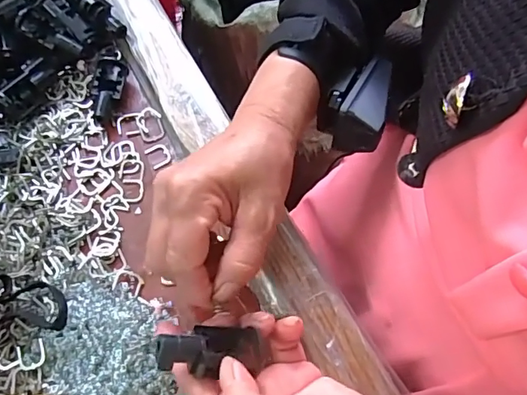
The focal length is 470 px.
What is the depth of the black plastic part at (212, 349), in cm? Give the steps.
Opposite edges: (155, 355), (270, 355)
Physical span ≈ 5.9 cm
Span in pixels = 270 - 155 = 115 px
Depth = focal length * physical span / span in pixels = 470 * 5.9 / 115 = 24.1 cm
